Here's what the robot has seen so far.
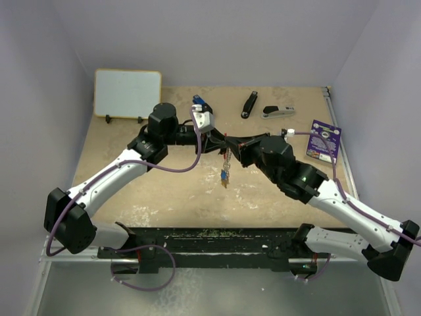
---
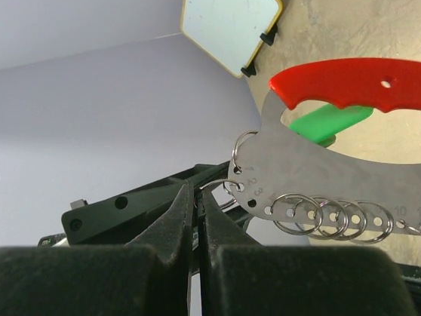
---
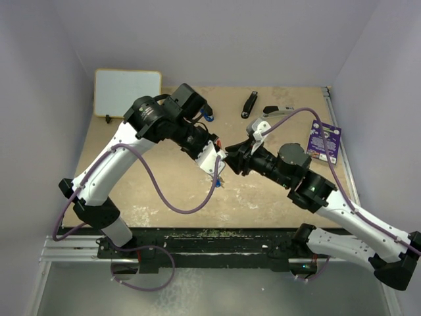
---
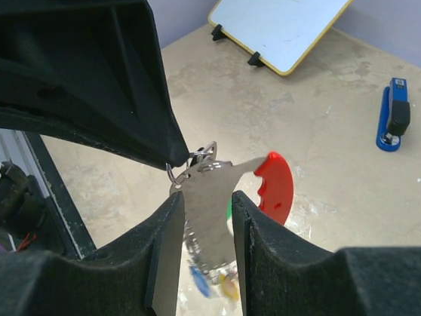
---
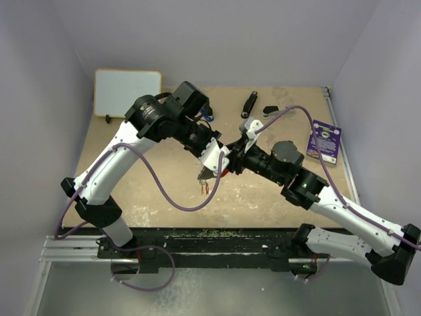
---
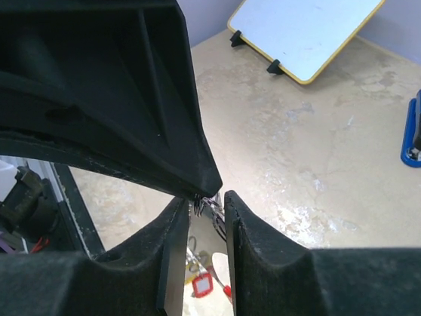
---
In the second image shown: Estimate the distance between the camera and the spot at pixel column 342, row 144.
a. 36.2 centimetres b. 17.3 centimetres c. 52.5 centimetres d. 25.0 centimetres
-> c
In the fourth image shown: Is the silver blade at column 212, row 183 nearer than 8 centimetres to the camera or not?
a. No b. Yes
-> a
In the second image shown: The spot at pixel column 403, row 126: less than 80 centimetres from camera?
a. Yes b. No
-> a
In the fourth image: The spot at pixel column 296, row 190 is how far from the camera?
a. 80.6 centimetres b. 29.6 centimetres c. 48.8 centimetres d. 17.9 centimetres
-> c
